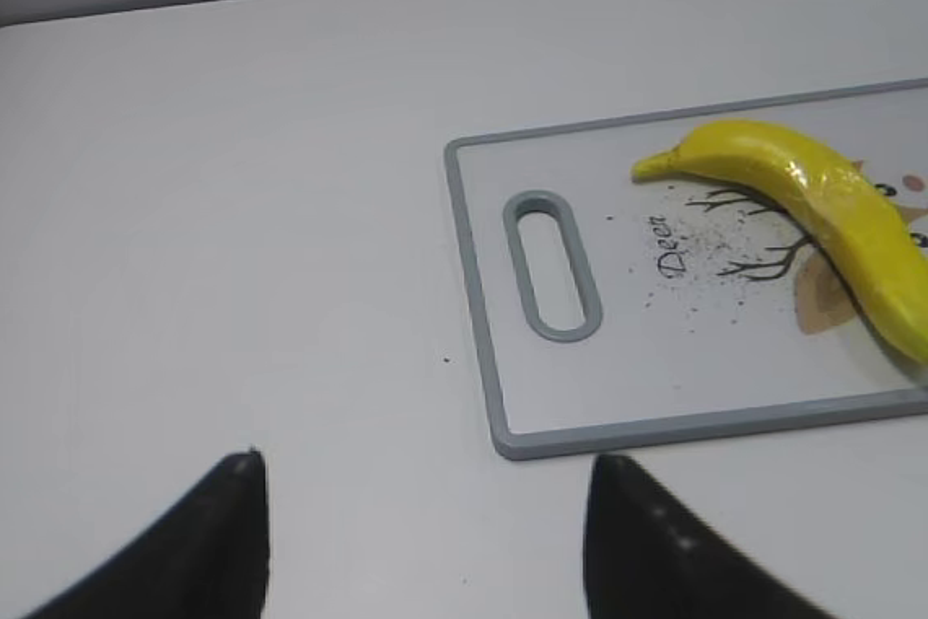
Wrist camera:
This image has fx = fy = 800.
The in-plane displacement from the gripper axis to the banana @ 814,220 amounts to 206 mm right and 35 mm down.
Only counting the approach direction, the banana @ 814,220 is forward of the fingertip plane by 309 mm.
